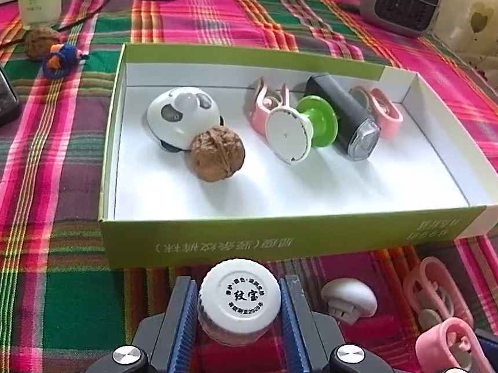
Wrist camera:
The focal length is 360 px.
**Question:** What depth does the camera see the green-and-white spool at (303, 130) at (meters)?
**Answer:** Around 0.190 meters

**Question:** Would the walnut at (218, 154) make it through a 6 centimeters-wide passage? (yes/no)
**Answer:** Yes

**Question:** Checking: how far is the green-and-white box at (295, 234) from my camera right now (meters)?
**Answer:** Around 0.150 meters

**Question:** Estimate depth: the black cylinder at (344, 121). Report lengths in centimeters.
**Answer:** Around 21.7 centimeters

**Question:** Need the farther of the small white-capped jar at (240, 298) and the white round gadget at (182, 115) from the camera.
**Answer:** The white round gadget

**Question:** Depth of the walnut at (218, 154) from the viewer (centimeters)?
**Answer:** Around 18.0 centimeters

